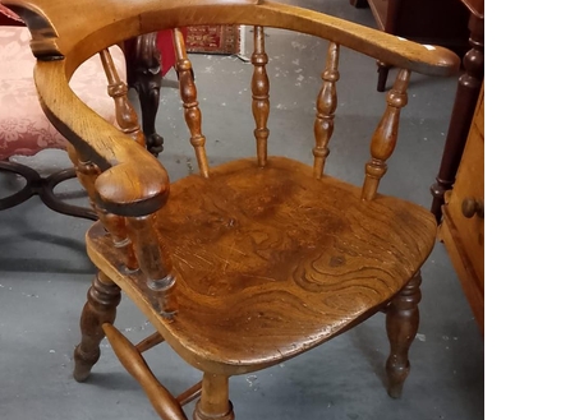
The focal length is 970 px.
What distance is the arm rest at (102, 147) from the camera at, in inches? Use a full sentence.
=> The depth of the arm rest at (102, 147) is 58 inches.
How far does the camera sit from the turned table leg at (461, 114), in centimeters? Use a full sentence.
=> The camera is separated from the turned table leg at (461, 114) by 243 centimeters.
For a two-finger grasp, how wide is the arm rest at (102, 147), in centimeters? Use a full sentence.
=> The breadth of the arm rest at (102, 147) is about 7 centimeters.
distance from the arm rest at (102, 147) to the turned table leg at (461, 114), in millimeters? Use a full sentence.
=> Between the arm rest at (102, 147) and the turned table leg at (461, 114), the distance is 1236 millimeters.
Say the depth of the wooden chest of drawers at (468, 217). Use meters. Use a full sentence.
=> From where the picture was taken, the wooden chest of drawers at (468, 217) is about 2.31 meters away.
